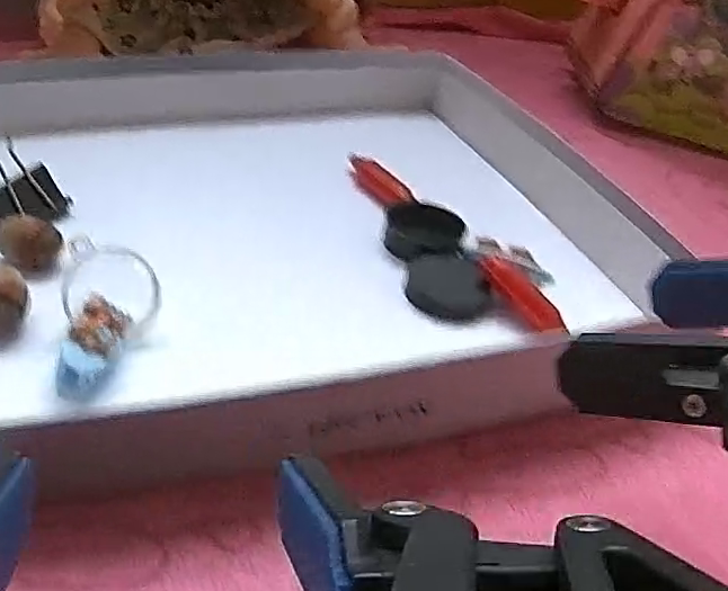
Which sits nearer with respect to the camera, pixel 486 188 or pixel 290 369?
pixel 290 369

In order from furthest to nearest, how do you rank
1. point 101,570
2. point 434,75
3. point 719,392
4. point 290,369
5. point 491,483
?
point 434,75, point 290,369, point 491,483, point 101,570, point 719,392

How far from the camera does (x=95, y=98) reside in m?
0.366

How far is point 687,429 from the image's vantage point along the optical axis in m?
0.280

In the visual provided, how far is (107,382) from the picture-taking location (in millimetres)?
242

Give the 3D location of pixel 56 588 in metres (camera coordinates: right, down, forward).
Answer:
(-0.071, 0.071, 0.184)

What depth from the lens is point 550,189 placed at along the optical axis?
377mm

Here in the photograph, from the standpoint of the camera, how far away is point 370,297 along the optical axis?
0.306 meters

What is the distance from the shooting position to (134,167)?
0.350 meters

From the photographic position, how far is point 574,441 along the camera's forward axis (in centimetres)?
26.4

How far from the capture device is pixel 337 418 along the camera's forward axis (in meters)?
0.223

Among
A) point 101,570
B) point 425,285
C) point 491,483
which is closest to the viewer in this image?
point 101,570

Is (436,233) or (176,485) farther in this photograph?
(436,233)

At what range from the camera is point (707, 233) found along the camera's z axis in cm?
40.7

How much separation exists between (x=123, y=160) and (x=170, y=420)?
189mm

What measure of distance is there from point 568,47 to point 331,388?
423 mm

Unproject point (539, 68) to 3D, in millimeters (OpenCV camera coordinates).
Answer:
(125, -153, 559)

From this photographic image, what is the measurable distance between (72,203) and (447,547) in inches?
9.91

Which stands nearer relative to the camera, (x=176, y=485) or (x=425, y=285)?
(x=176, y=485)

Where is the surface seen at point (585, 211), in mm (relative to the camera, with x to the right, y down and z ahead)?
(98, -36, 358)

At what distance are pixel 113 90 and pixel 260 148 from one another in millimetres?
74

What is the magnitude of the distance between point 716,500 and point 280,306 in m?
0.164

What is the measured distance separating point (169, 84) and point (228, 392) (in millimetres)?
225
